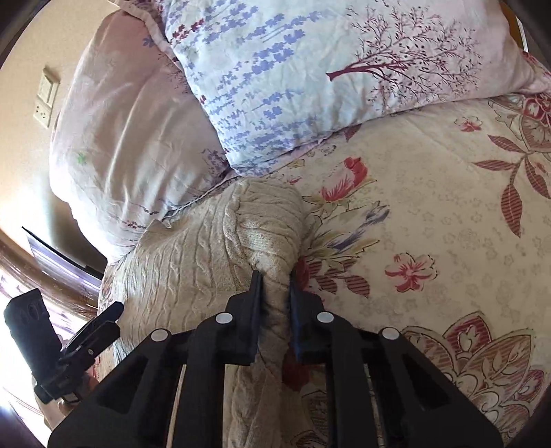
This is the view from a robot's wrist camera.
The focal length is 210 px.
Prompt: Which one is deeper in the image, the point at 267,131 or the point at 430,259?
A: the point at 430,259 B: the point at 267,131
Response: B

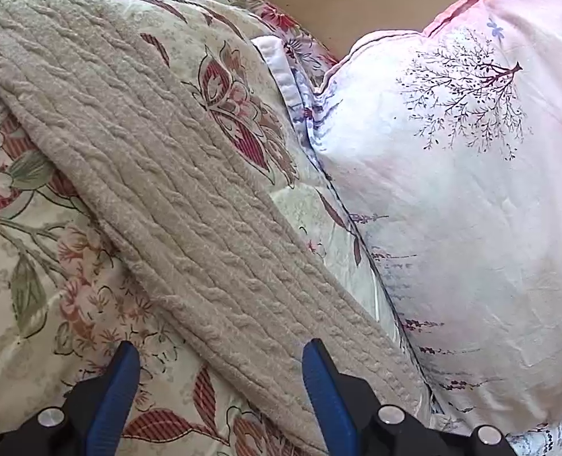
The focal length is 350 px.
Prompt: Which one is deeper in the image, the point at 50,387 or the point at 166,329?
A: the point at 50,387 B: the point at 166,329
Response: B

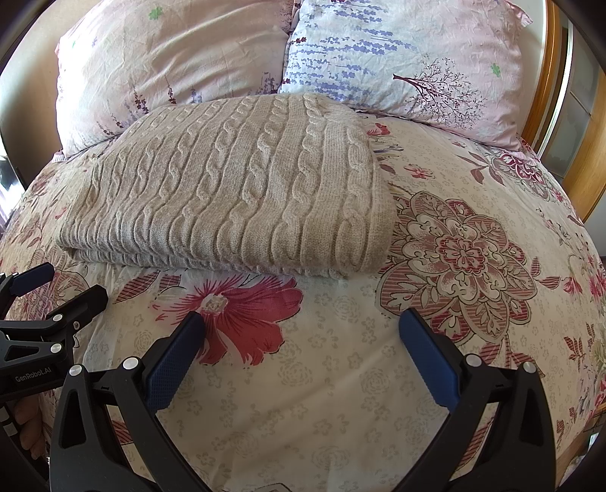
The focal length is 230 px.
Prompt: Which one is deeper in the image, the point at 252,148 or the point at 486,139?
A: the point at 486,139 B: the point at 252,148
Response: A

